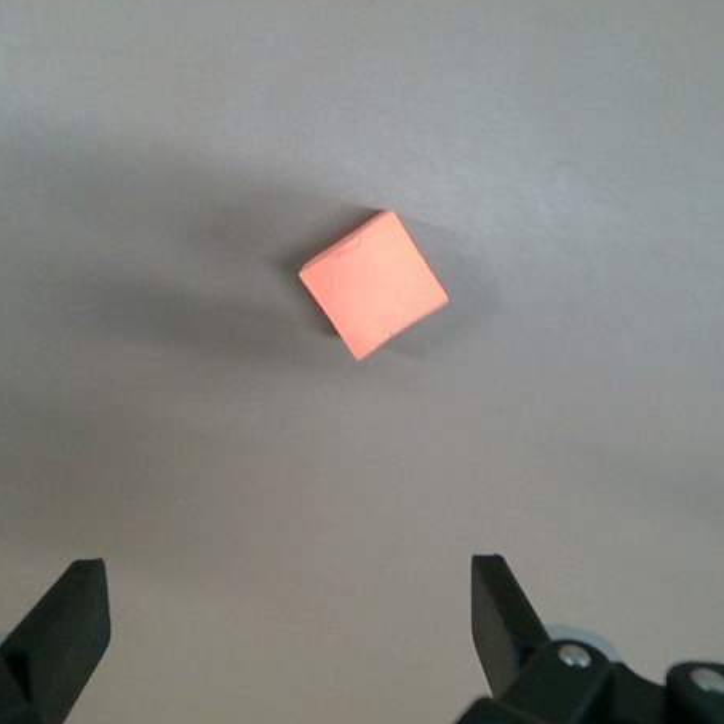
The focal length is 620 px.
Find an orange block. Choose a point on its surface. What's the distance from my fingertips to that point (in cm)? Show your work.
Where the fingertips would meet: at (290, 568), depth ≈ 16.4 cm
Orange block: at (371, 280), depth ≈ 34.7 cm
Ahead = object depth - fingertip depth = 34.7 - 16.4 = 18.3 cm
Right of the fingertips ≈ 3.3 cm
Down from the fingertips ≈ -9.5 cm
Distance = sqrt(ahead^2 + right^2 + down^2) = sqrt(18.3^2 + 3.3^2 + (-9.5)^2) = 20.9 cm
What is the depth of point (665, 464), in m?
0.422
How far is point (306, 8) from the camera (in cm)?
36.7
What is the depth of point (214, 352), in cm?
41.9
